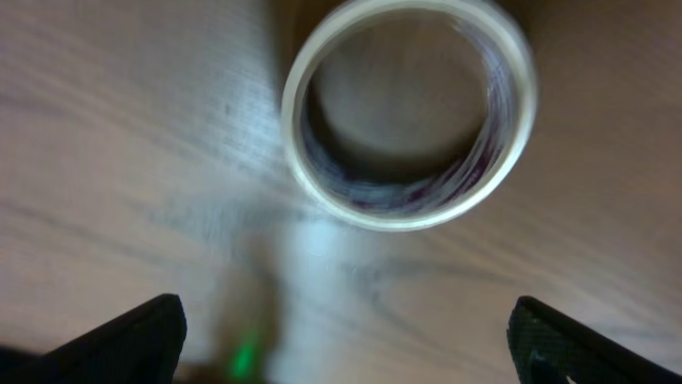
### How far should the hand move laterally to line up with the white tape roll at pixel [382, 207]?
Right: 1.8 centimeters.

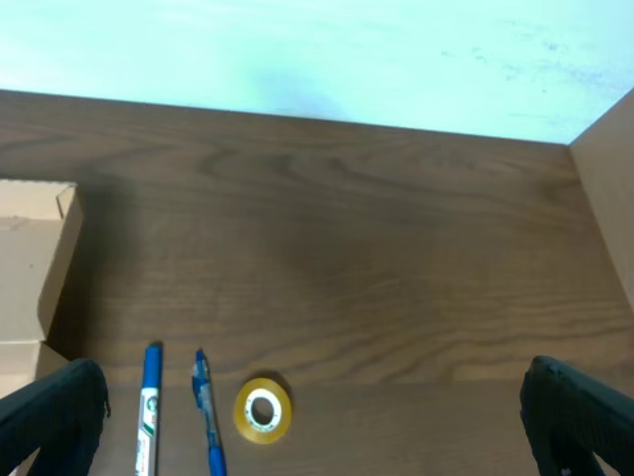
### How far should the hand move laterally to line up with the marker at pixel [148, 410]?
Left: 14.7 centimeters.

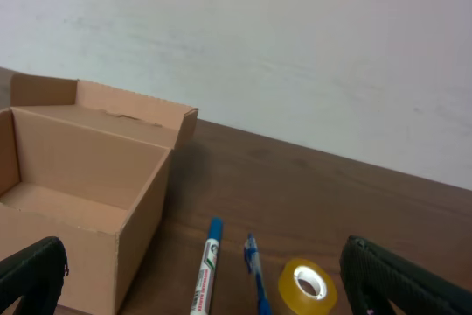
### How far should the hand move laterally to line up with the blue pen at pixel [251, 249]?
Right: 5.6 centimeters.

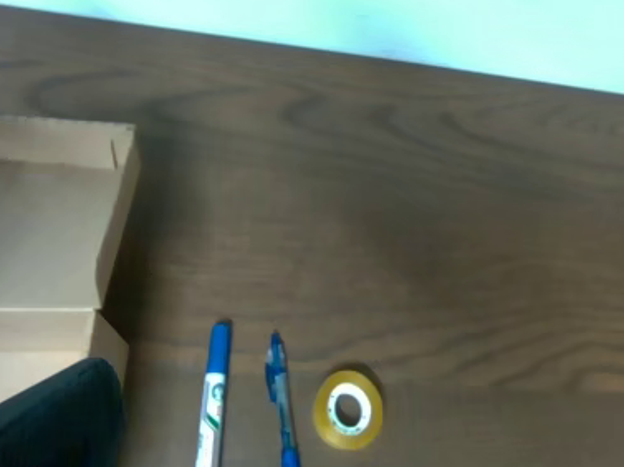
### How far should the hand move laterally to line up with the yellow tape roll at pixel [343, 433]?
Left: 2.8 centimeters.

